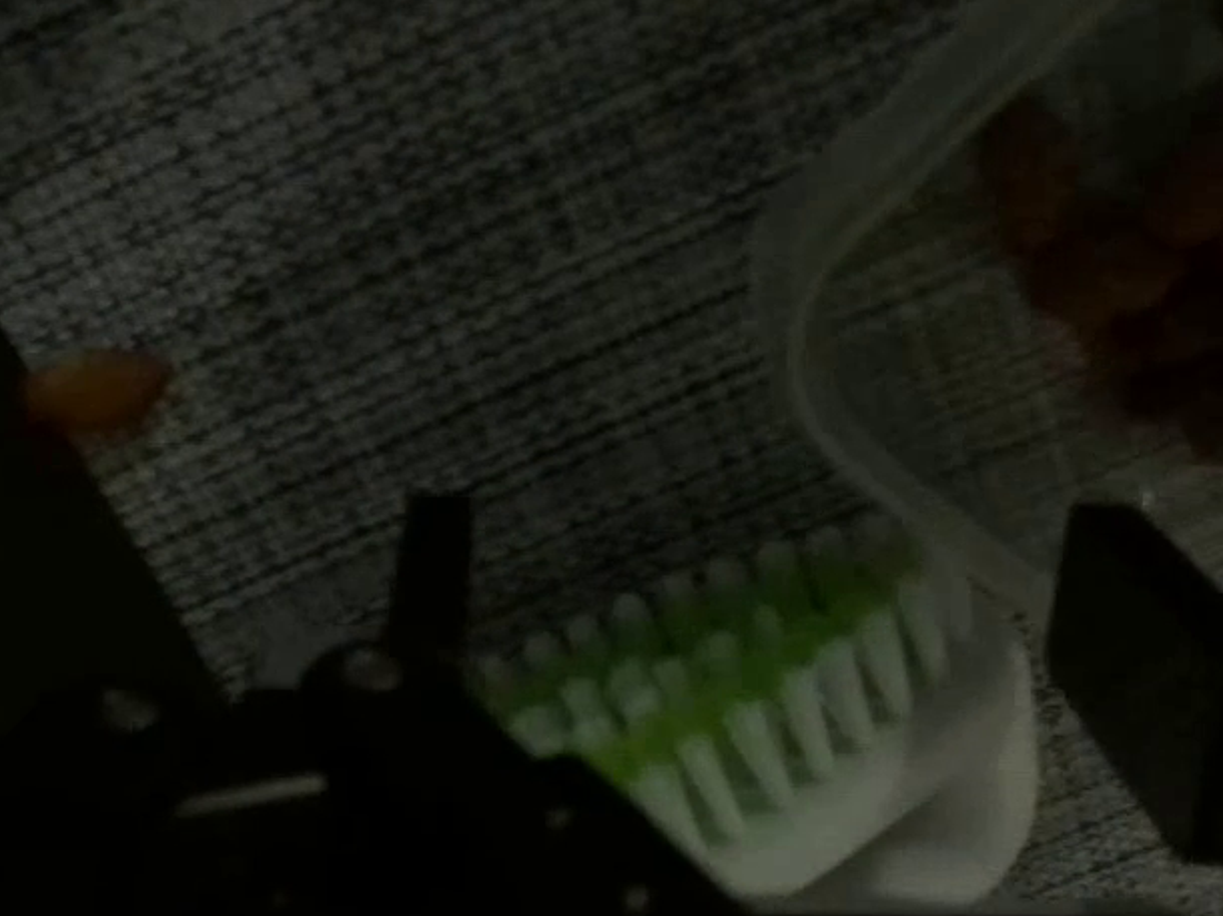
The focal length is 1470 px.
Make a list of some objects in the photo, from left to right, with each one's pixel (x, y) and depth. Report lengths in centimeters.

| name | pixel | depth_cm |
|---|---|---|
| brown raisin | [89, 393] | 18.4 |
| green and white brush | [760, 712] | 17.5 |
| brown raisin | [1029, 165] | 17.4 |
| brown raisin | [1085, 279] | 17.7 |

